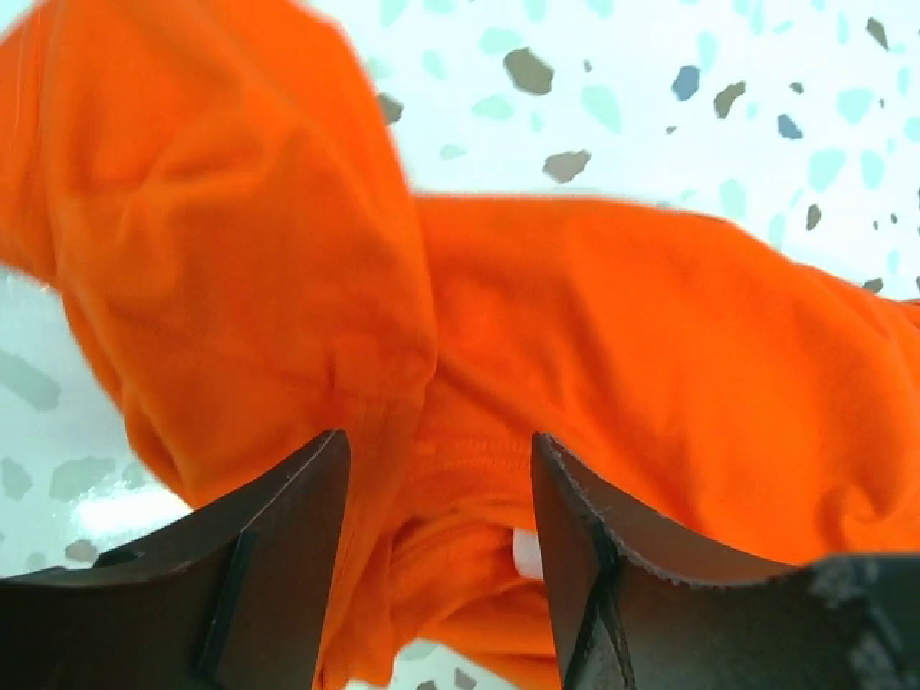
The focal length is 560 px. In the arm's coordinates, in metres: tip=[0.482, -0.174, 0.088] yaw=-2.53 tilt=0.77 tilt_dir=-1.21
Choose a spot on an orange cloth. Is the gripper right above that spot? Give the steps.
Orange cloth: at (203, 186)
Where the gripper would land: (409, 403)
Offset right in the picture ≈ -0.064 m
Offset up in the picture ≈ 0.071 m
Picture right, in the arm's axes = (cos(yaw), sin(yaw)) = (cos(-2.53), sin(-2.53)) = (-0.819, -0.574)
Picture up, in the arm's axes = (-sin(yaw), cos(yaw)) = (0.574, -0.819)
Move = offset right * picture right + offset up * picture up = -0.064 * (-0.819, -0.574) + 0.071 * (0.574, -0.819) = (0.093, -0.021) m
Target = tip + move = (0.482, -0.174) + (0.093, -0.021) = (0.575, -0.195) m
Length of the move = sqrt(0.093^2 + (-0.021)^2) = 0.095 m
Lined up (within 0.02 m)? 0.095 >= 0.02, so no
